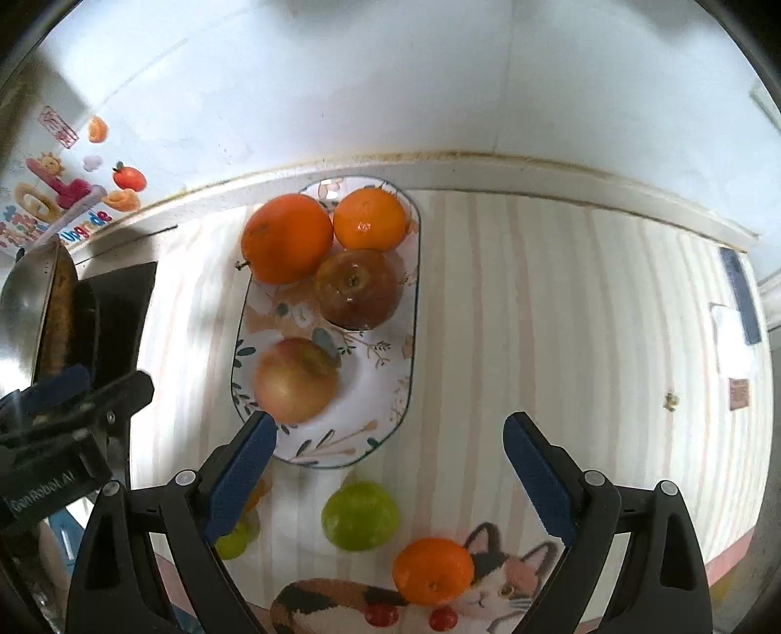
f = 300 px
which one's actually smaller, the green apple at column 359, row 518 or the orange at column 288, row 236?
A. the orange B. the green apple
B
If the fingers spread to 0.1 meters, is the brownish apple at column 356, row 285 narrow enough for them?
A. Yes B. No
A
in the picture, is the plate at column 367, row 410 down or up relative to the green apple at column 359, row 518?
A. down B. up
B
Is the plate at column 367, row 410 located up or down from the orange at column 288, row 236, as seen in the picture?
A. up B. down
B
